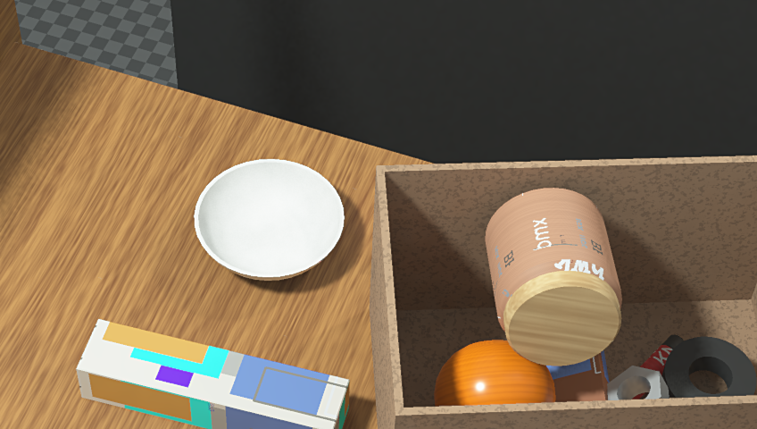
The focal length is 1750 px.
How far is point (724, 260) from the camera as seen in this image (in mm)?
1303

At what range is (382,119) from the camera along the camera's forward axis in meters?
1.935

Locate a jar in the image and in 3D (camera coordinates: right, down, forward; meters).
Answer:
[553, 276], at (0.115, 0.041, 1.142)

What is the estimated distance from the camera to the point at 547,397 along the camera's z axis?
3.878 ft

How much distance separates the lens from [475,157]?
6.334 ft

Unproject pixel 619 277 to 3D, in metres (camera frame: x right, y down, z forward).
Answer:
(0.181, 0.047, 1.312)

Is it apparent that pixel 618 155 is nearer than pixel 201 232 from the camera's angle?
No

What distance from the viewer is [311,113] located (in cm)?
197.1

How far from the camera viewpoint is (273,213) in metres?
1.381

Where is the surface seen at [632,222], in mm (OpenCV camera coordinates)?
(183, 6, 1259)

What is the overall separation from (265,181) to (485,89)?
0.512 meters

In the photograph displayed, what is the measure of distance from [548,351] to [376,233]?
0.482 ft

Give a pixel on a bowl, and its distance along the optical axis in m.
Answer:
(269,219), 1.377 m

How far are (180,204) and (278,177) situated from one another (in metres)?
0.082

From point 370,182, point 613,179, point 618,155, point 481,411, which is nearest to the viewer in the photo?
point 481,411

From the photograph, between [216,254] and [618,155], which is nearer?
[216,254]

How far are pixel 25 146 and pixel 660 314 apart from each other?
0.527m

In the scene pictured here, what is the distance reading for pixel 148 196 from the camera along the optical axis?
139.3 cm

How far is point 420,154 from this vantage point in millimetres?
1959
